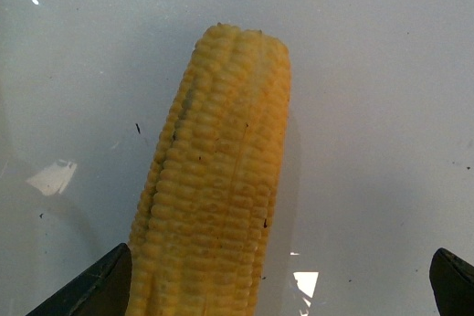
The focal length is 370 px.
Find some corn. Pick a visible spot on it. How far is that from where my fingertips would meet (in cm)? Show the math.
Where the fingertips would meet: pixel (279, 259), depth ≈ 10.0 cm
Corn: pixel (209, 219), depth ≈ 11.8 cm
Ahead = object depth - fingertip depth = 11.8 - 10.0 = 1.8 cm
Right of the fingertips ≈ -2.1 cm
Down from the fingertips ≈ -0.9 cm
Total distance = √(ahead² + right² + down²) = √(1.8² + (-2.1)² + (-0.9)²) = 2.9 cm
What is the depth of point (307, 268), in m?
0.167
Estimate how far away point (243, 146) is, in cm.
12.1
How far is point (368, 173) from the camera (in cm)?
16.9
